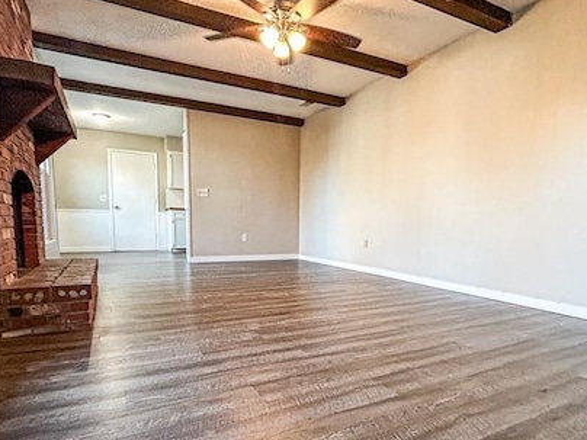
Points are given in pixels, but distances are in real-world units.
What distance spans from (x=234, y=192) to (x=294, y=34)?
3843mm

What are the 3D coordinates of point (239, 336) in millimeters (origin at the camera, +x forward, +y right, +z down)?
(2486, -344, 761)

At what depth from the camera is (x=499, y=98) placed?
379 centimetres

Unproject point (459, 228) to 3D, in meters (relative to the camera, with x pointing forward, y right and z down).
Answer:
(4.14, 1.81, 0.11)

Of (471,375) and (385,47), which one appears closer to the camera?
(471,375)

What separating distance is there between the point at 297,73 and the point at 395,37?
60.6 inches

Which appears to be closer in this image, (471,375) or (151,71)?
(471,375)

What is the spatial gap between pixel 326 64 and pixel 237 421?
15.1ft

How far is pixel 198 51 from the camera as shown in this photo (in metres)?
4.74

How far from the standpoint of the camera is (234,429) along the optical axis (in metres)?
1.34

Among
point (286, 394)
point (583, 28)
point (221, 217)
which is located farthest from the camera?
point (221, 217)

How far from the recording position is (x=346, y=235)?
20.5 feet

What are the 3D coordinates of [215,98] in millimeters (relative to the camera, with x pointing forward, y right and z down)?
(6512, -1183, -1858)

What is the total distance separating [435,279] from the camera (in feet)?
14.5

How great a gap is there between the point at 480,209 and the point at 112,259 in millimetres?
6082

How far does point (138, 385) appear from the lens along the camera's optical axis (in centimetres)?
173

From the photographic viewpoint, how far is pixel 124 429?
1.35m

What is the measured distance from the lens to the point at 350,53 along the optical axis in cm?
461

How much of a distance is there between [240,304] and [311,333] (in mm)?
1095

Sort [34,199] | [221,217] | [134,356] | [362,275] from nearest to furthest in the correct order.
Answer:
[134,356] → [34,199] → [362,275] → [221,217]

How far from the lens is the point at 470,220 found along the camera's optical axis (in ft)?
13.2

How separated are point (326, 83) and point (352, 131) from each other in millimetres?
812

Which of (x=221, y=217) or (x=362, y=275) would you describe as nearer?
(x=362, y=275)
